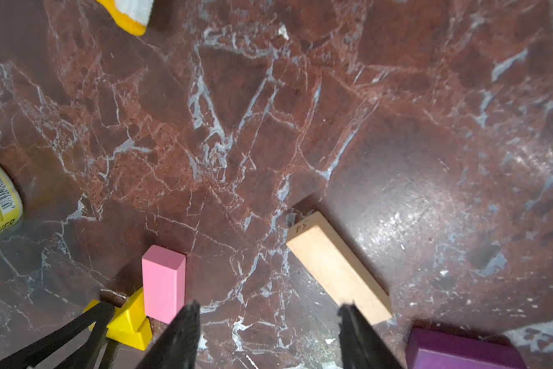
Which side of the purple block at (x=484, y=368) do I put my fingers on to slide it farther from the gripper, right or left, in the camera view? left
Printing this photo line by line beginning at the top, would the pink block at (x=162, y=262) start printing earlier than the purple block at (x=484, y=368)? yes
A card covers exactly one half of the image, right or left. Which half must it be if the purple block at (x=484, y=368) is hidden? right
